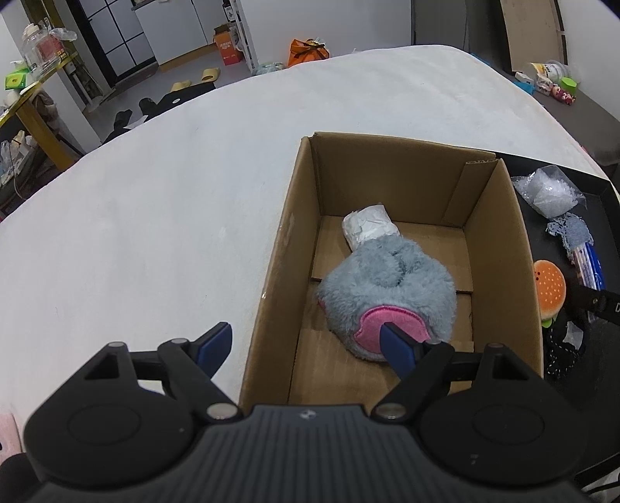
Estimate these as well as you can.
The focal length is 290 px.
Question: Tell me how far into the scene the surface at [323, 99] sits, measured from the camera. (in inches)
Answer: Estimated at 15.5 in.

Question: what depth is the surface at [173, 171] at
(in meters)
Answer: It's roughly 0.364 m from the lens.

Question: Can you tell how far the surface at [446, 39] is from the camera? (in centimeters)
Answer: 94.5 cm.

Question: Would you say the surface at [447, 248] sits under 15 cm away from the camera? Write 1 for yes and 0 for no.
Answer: 0

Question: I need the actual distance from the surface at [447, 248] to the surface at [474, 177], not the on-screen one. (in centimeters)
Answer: About 6.7 cm.

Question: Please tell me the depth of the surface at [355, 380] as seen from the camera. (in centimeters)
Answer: 18.4 cm or so.

